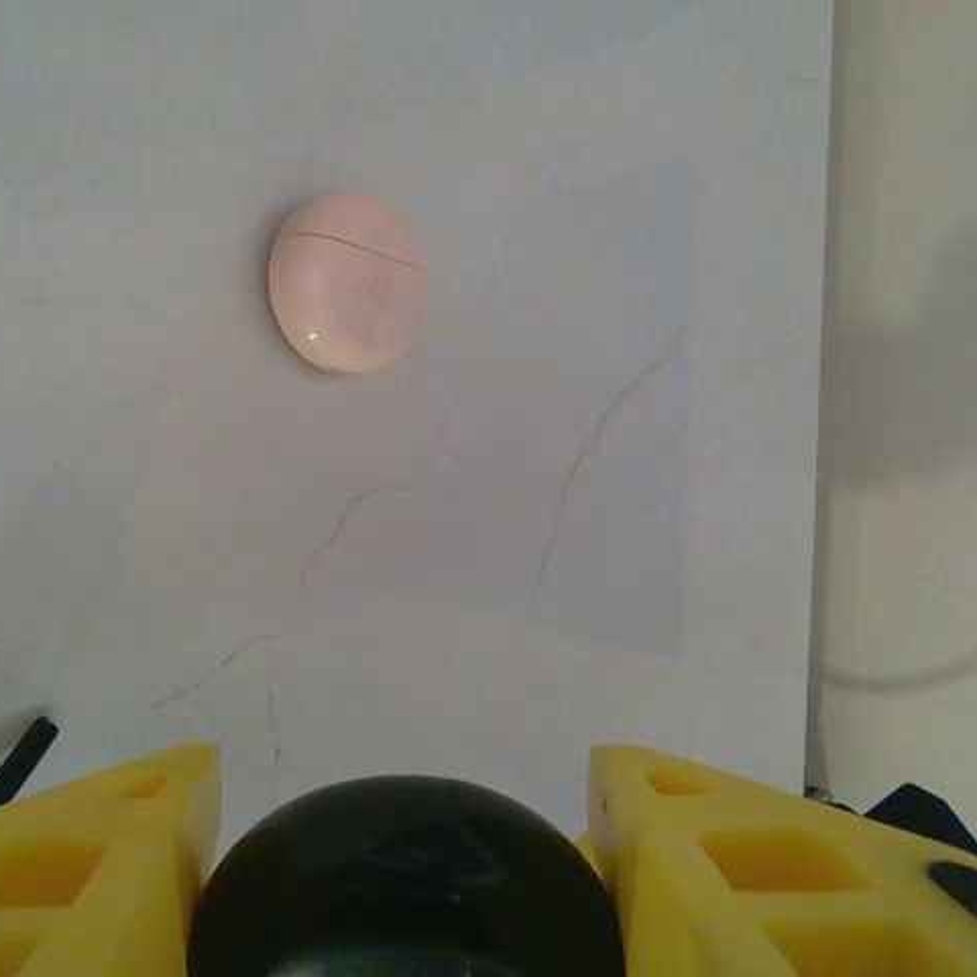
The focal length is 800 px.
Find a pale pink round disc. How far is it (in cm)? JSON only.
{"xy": [349, 283], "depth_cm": 21.2}
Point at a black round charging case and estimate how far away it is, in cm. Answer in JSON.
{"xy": [399, 876], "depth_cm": 7.0}
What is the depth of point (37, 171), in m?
0.174
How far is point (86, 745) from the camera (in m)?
0.189
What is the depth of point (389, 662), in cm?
26.0
